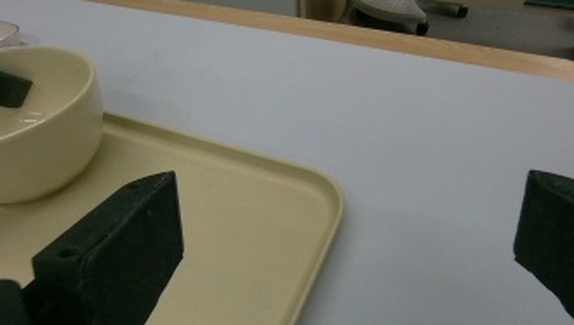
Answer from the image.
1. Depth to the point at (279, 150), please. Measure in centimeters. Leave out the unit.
29
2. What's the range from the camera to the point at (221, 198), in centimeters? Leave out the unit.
25
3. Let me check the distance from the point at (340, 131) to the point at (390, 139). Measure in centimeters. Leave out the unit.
4
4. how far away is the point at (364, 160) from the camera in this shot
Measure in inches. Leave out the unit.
11
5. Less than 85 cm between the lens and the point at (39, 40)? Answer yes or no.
Yes.
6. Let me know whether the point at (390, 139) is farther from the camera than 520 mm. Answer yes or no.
No.
